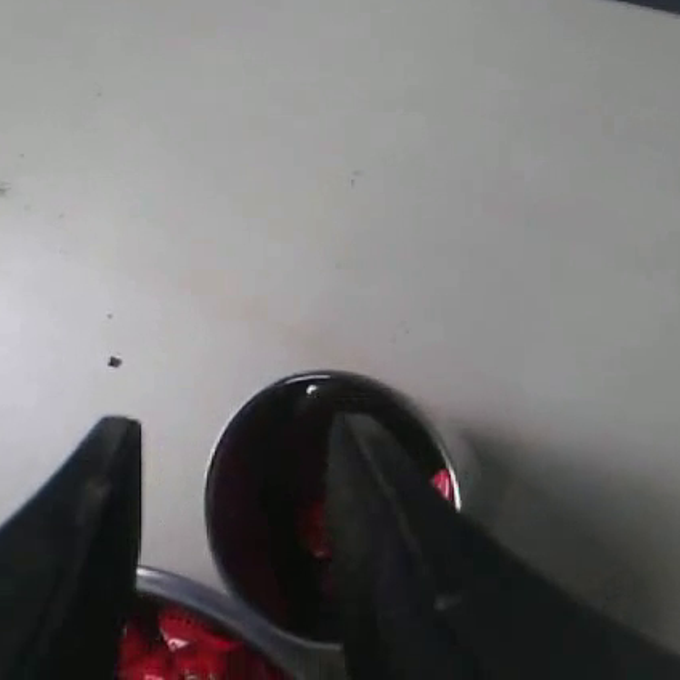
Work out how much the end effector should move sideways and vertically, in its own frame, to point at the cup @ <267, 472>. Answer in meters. Right 0.009 m, down 0.065 m.
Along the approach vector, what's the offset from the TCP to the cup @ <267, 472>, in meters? Approximately 0.091 m.
